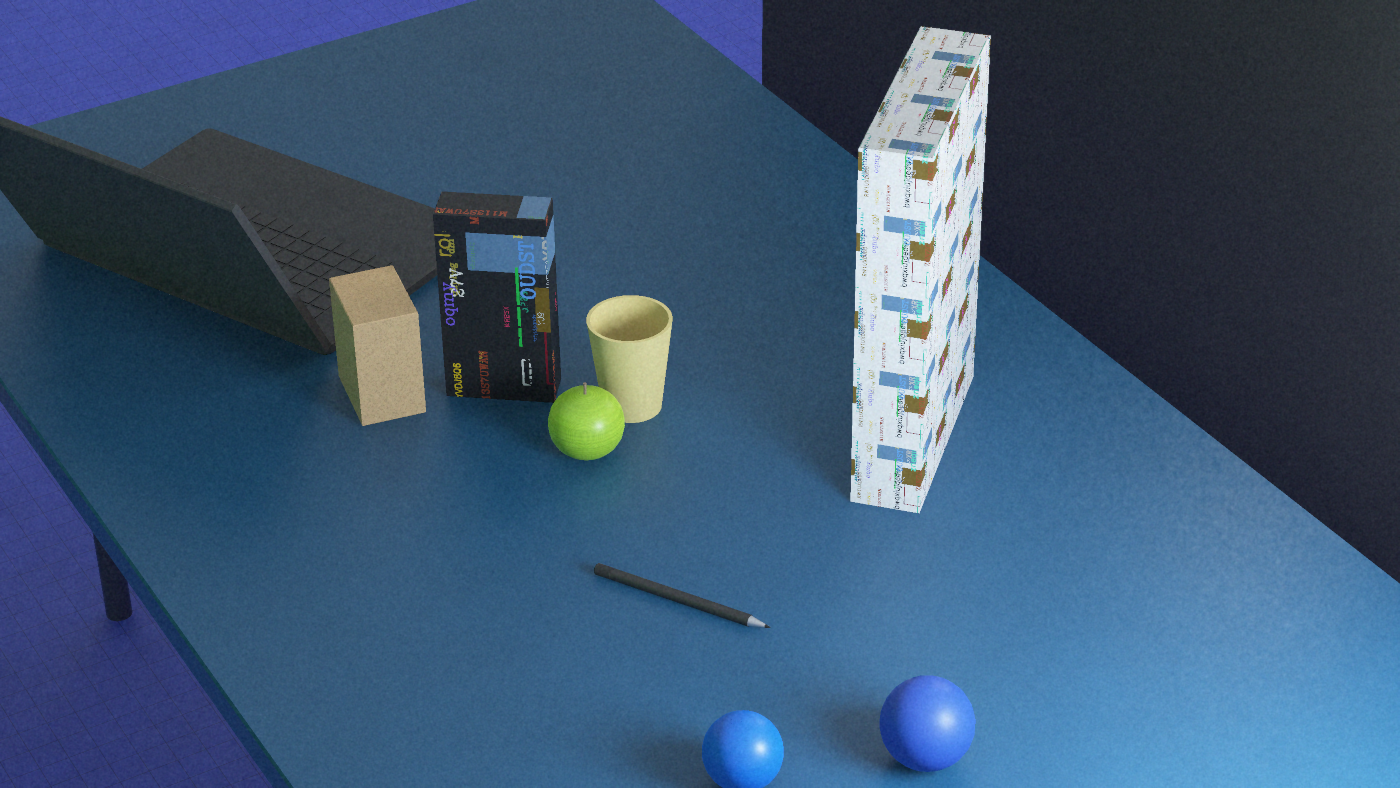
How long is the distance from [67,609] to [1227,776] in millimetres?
1538

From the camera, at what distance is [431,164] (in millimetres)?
2736

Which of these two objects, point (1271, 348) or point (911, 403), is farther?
point (1271, 348)

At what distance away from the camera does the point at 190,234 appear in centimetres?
240.0

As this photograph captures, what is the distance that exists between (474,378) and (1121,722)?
0.636 m

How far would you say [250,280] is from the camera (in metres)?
2.418

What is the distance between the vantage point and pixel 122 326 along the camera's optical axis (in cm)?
252.0

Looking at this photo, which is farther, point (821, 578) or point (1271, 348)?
point (1271, 348)

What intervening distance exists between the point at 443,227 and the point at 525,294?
87 mm

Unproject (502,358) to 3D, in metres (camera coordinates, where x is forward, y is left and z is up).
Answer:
(2.399, 0.162, 0.029)

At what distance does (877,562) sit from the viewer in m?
2.241

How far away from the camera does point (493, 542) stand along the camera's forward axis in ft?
7.438

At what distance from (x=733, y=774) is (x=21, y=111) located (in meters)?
2.358

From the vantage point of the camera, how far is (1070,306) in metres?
2.867

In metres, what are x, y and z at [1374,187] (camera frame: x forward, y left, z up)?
(2.409, -0.555, 0.170)

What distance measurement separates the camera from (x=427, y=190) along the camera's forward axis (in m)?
2.698

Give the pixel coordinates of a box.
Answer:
(917,266)

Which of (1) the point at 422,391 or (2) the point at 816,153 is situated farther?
(2) the point at 816,153
